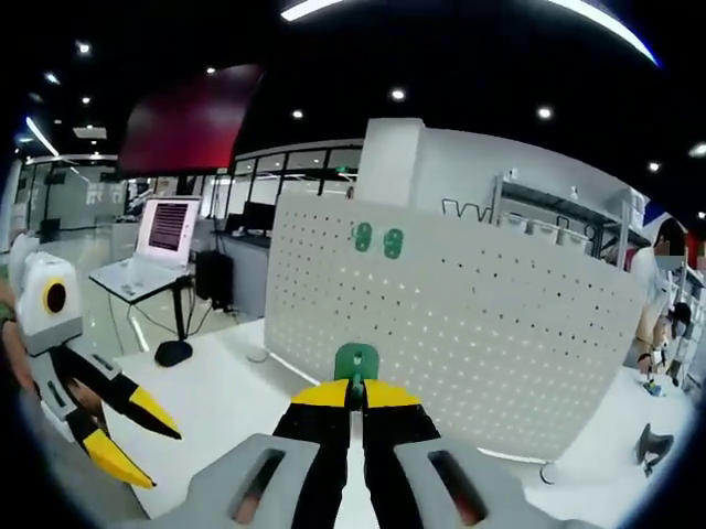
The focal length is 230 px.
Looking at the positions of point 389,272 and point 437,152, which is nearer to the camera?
point 389,272

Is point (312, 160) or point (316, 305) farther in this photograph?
point (312, 160)

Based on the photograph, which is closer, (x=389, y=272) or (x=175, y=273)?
(x=389, y=272)

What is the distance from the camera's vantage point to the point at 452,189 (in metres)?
2.451

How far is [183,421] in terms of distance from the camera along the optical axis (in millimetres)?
241

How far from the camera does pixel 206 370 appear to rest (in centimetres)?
38.5

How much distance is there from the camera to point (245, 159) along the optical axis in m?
4.876

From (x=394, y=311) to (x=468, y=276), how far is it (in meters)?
0.123

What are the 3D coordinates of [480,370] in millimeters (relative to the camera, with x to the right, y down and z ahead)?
(184, 146, 290)

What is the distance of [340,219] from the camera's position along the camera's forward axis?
382 mm

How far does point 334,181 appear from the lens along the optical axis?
147.10 inches

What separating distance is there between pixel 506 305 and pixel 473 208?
250.2cm

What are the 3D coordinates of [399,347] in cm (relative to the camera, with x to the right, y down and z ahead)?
(6.8, 11.8, 35.1)

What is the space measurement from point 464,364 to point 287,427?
0.313 m

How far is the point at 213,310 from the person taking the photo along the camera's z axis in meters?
2.168

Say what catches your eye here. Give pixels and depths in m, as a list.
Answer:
- white perforated mounting board (464,331): 0.299 m
- laptop (162,237): 0.587 m

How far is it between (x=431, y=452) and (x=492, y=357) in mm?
298

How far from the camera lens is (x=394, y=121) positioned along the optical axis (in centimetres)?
243.4
